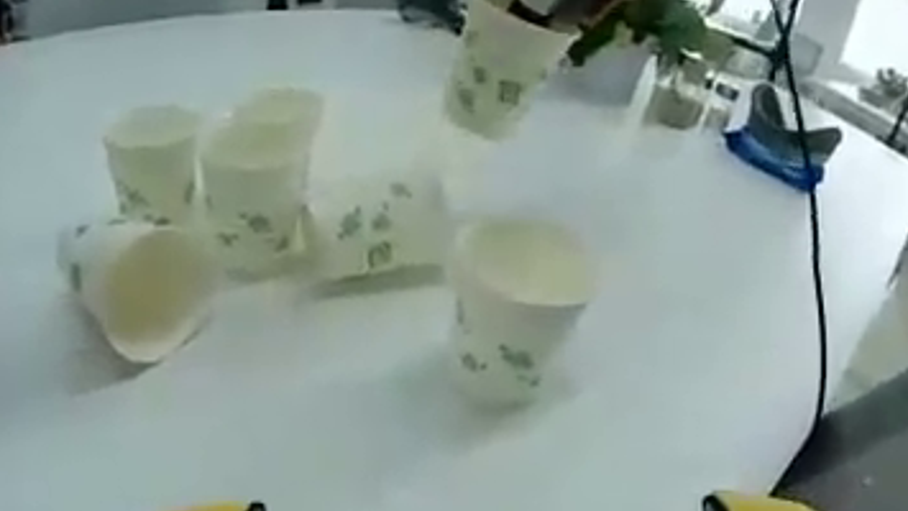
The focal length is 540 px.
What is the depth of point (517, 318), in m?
0.250
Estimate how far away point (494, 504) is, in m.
0.232
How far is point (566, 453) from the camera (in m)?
0.266
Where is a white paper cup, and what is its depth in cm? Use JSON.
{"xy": [369, 228], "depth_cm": 31.7}
